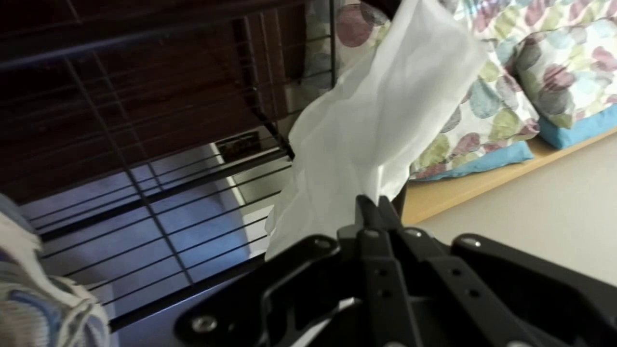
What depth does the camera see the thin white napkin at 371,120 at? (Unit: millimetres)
About 164 millimeters.
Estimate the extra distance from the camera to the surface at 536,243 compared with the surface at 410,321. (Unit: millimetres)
About 1210 millimeters.
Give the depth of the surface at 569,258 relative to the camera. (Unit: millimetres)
About 1233 millimeters.
